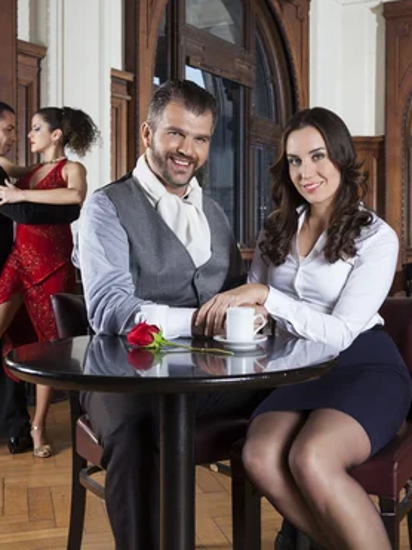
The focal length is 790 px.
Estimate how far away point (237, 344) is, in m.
1.75
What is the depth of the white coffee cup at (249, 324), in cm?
174.9
